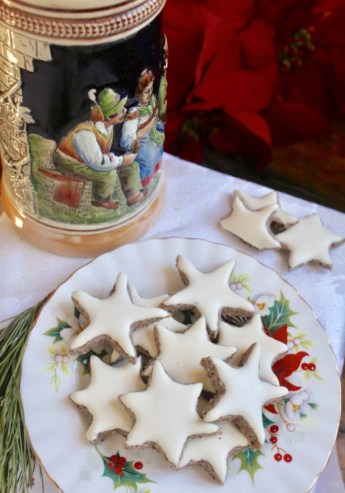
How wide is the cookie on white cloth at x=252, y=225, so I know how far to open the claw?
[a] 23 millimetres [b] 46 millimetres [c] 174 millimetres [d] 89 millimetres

b

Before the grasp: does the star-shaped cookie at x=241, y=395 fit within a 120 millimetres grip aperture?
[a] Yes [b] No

a

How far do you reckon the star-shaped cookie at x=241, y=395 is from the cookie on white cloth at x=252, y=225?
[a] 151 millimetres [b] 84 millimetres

a

